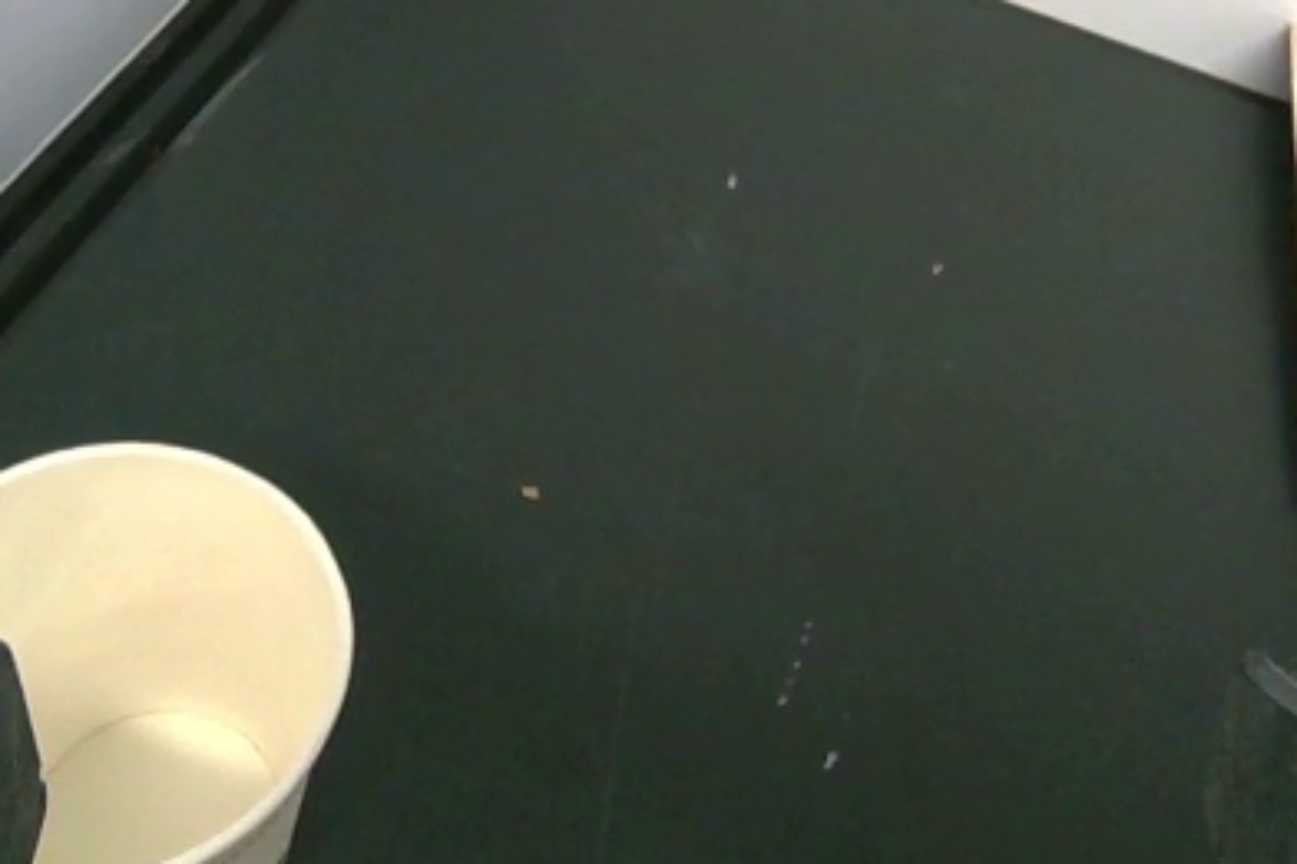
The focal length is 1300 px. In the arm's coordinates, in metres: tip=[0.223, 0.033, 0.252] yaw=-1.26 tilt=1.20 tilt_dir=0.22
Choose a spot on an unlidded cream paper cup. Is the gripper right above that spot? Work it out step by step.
Unlidded cream paper cup: at (163, 594)
Spot straight below the gripper: below the image
Gap right in the image ≈ -0.068 m
Gap up in the image ≈ 0.102 m
Image right, in the arm's axes = (cos(yaw), sin(yaw)) = (cos(-1.26), sin(-1.26)) = (0.306, -0.952)
Image up, in the arm's axes = (-sin(yaw), cos(yaw)) = (0.952, 0.306)
Move = gap right × image right + gap up × image up = -0.068 × (0.306, -0.952) + 0.102 × (0.952, 0.306) = (0.076, 0.096) m
Goal = tip + move = (0.223, 0.033) + (0.076, 0.096) = (0.299, 0.129) m
Length of the move = √(0.076² + 0.096²) = 0.122 m
Lined up (within 0.02 m)? 0.122 ≥ 0.02, so no
